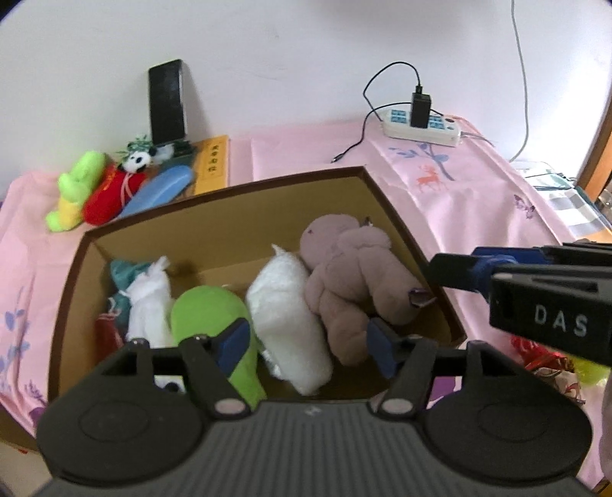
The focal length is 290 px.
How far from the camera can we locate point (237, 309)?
9.50 inches

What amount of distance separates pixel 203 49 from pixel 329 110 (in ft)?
0.993

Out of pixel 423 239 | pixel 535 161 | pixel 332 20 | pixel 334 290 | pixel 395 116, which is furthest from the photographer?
pixel 535 161

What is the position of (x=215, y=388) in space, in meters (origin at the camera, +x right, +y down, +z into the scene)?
(-0.027, 0.036, 0.066)

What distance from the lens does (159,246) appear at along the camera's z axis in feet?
0.946

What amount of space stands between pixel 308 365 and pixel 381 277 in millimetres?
94

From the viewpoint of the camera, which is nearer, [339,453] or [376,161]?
[339,453]

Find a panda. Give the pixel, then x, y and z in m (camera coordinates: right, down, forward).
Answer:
(115, 187), at (-0.370, -0.123, 0.420)

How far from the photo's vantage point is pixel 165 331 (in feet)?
0.694

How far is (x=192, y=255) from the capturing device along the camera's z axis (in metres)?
0.314

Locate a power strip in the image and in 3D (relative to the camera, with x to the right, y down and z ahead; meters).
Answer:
[428, 134], at (0.234, -0.248, 0.518)

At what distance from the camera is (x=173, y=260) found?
310mm

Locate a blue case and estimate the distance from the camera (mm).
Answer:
(161,187), 407 mm

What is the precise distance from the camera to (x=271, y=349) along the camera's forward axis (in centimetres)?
22.8

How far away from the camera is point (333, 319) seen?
0.760 ft

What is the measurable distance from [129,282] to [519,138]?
3.556ft

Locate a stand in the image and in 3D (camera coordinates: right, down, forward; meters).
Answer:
(166, 103), at (-0.275, -0.279, 0.420)

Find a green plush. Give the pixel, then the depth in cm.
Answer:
[214, 314], 22.8 cm

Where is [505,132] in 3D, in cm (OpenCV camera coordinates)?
(60.1, -38.4, 68.8)

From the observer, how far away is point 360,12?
402 mm

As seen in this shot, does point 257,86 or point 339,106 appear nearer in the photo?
point 257,86

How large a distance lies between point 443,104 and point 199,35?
585 millimetres

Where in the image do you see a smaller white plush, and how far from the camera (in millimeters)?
(147, 302), 219 millimeters
